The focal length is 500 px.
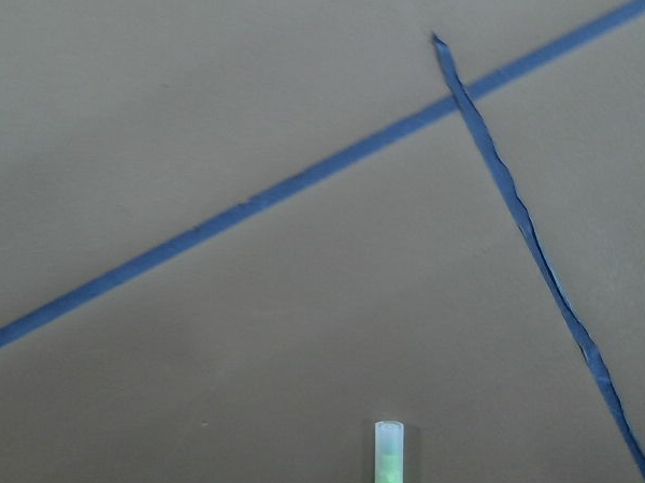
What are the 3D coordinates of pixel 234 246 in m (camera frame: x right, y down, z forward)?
(-0.049, 0.003, 0.279)

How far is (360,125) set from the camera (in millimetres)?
280

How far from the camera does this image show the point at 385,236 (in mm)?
280

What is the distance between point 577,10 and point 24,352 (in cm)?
36.6

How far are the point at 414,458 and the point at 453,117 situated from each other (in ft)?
0.637

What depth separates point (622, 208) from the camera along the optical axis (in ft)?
0.926

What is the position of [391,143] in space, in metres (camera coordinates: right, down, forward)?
(0.039, -0.055, 0.280)

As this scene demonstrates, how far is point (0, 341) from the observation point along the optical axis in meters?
0.280

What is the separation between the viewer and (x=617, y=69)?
0.923ft

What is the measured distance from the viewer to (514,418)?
0.282m

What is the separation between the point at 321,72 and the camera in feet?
0.917

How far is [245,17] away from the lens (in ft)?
0.913

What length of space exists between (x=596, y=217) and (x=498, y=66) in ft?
0.333

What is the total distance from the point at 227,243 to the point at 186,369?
0.248 ft

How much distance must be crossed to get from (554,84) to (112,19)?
24.8 cm

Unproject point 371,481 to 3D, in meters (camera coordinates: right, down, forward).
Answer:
(0.028, 0.137, 0.283)

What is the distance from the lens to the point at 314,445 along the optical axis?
0.282 meters

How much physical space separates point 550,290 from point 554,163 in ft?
0.234
